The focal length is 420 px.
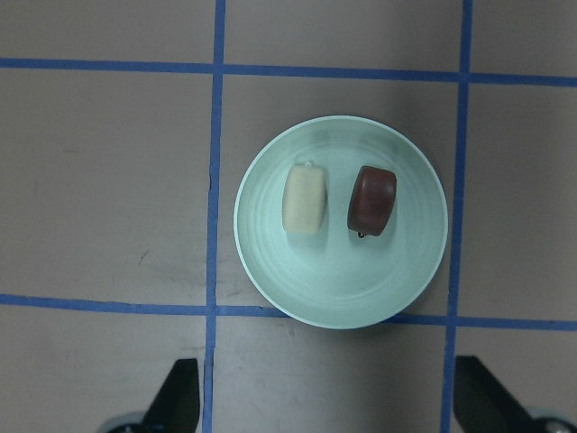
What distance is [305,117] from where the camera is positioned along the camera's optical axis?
16.30 inches

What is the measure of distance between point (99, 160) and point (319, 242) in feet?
0.78

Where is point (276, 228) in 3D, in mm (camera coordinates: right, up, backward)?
(-16, -13, -415)

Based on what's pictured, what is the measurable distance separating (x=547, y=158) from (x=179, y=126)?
366mm

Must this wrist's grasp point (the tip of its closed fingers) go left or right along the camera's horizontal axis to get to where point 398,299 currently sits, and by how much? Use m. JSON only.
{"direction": "right", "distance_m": 0.090}

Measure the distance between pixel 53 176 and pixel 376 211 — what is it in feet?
1.06

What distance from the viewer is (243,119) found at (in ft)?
1.36

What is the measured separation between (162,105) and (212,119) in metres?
0.05

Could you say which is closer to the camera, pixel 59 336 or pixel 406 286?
pixel 406 286

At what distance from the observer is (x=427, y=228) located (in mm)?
404

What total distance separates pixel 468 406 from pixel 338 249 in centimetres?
28.4

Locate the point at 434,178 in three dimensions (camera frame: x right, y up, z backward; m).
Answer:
(0.132, 0.035, -0.389)

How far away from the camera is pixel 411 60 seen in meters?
0.41

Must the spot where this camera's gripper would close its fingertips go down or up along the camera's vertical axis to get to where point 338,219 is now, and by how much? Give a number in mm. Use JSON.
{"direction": "up", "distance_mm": 55}

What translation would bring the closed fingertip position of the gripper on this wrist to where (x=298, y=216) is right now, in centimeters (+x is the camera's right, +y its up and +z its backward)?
(-0.6, 5.8, -21.7)

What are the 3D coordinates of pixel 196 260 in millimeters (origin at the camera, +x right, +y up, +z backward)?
(-97, -45, -423)

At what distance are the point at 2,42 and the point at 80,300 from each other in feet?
0.90

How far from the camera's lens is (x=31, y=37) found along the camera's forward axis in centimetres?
41.8

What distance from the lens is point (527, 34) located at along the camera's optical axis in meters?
0.41

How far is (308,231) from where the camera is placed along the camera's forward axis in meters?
0.39

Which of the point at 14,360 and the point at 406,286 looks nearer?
the point at 406,286

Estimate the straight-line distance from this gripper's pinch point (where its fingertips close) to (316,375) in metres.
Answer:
0.28

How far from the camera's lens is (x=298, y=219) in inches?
14.93

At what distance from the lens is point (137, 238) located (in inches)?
16.67
